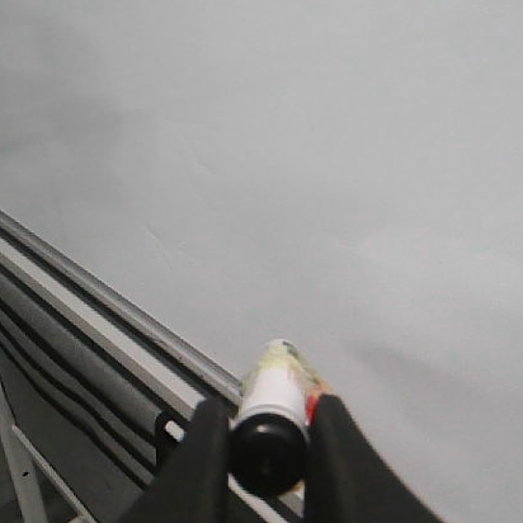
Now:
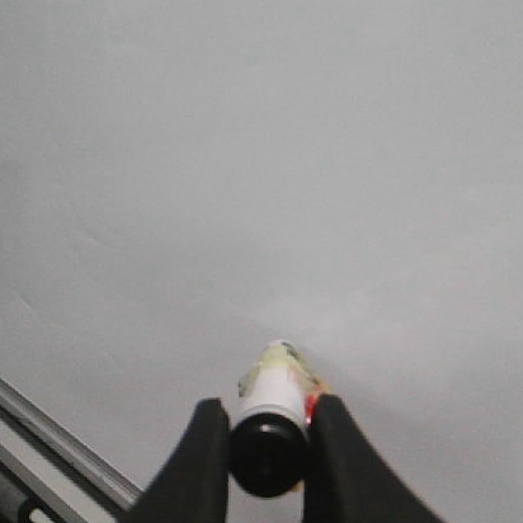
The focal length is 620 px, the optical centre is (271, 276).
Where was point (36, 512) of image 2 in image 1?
[170, 423]
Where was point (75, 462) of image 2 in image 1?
[204, 375]
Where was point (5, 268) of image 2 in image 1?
[136, 205]
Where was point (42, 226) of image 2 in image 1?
[168, 164]
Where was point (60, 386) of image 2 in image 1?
[188, 308]
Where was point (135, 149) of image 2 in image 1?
[251, 83]
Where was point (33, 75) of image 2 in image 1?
[156, 23]
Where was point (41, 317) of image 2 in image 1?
[169, 248]
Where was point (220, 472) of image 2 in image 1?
on the gripper
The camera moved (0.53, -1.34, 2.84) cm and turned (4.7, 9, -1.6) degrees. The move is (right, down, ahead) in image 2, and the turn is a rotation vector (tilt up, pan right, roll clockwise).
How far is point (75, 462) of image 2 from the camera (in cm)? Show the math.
Same point in image 1: (204, 375)
Lens distortion: small
Without the rotation = (204, 375) rotated by (-4.7, -9, 1.6) degrees = (97, 429)
Parallax in y = 429 − 462 = -33 px
Pixels from centre = 429 − 276 = 153 px
Depth = (focal length × move down − pixels from centre × move ahead) ÷ parallax = (620 × (-1.34) − 153 × 2.84) ÷ (-33) = (-830.8 − 434.52) ÷ (-33) = -1265.32 ÷ (-33) = 38.3 cm
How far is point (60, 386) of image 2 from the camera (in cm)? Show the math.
Same point in image 1: (188, 308)
Lens distortion: small
Without the rotation = (188, 308) rotated by (-4.7, -9, 1.6) degrees = (83, 358)
Parallax in y = 358 − 386 = -28 px
Pixels from centre = 358 − 276 = 82 px
Depth = (focal length × move down − pixels from centre × move ahead) ÷ parallax = (620 × (-1.34) − 82 × 2.84) ÷ (-28) = (-830.8 − 232.88) ÷ (-28) = -1063.68 ÷ (-28) = 38.0 cm
